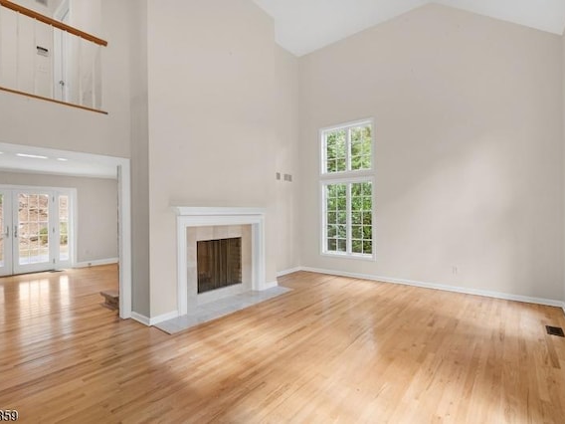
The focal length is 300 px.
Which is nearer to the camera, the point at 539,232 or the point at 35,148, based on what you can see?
the point at 35,148

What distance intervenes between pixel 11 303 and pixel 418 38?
8.01m

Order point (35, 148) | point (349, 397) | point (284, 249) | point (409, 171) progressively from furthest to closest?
1. point (284, 249)
2. point (409, 171)
3. point (35, 148)
4. point (349, 397)

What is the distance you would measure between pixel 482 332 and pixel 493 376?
1.02 m

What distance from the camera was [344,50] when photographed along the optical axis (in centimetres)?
617

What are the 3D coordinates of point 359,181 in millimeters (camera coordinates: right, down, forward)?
(1563, -616, 6019)

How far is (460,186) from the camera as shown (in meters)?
4.87

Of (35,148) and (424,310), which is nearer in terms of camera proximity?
(35,148)

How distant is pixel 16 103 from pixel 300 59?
5.47m

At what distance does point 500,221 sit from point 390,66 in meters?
3.33

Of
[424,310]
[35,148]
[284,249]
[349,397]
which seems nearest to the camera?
[349,397]

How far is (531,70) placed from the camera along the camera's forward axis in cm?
431

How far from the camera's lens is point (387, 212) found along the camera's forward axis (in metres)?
5.64

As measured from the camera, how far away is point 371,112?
5.80m

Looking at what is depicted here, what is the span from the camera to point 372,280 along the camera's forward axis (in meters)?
5.79

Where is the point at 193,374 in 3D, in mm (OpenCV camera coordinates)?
(-743, 1359, 2487)

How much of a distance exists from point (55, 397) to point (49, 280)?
519 centimetres

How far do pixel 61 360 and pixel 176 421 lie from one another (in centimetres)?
160

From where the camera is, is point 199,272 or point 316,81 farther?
point 316,81

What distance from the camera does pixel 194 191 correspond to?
4102mm

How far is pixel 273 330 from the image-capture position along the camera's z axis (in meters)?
3.41

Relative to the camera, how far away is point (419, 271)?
5312 millimetres

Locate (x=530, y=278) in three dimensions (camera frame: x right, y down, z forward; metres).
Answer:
(3.64, 0.97, 4.36)
